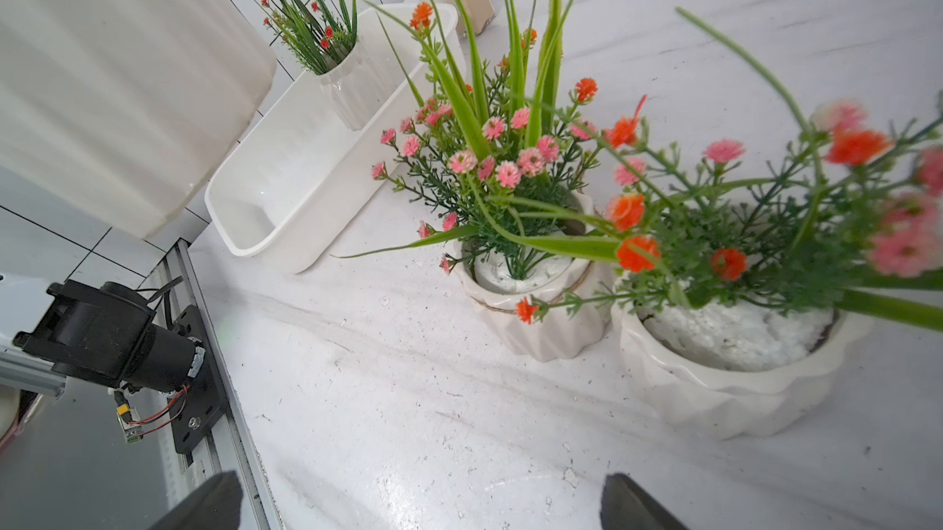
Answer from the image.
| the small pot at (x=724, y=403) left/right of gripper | right |
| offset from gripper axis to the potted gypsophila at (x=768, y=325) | right by 0.150 metres; up by 0.002 metres |
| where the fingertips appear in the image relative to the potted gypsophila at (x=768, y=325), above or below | below |
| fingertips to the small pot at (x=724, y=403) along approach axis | 0.051 metres |
